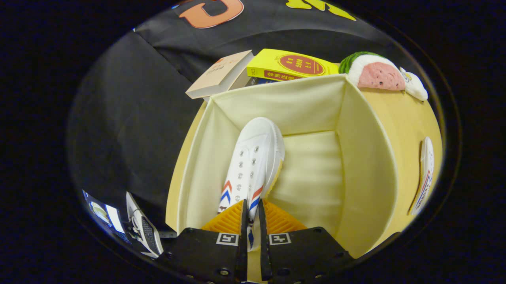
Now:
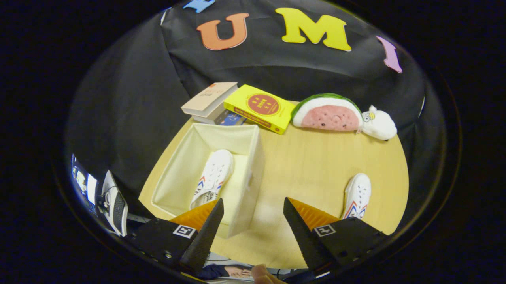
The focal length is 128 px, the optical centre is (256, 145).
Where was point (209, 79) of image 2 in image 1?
[212, 58]
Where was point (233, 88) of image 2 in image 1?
[249, 56]
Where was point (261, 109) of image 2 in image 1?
[303, 69]
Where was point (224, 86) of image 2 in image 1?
[236, 56]
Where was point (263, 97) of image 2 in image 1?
[296, 57]
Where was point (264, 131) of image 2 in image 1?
hidden
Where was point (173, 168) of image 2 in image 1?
[202, 192]
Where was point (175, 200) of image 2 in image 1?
hidden
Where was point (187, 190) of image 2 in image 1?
hidden
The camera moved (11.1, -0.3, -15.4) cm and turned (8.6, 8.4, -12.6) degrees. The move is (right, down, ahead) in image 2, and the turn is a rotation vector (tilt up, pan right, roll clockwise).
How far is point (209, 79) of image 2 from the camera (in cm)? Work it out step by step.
In image 1: (212, 58)
Lens distortion: too large to triangulate
Depth ≈ 68.9 cm
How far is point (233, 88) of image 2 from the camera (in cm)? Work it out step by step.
In image 1: (249, 56)
Lens distortion: too large to triangulate
Depth ≈ 56.4 cm
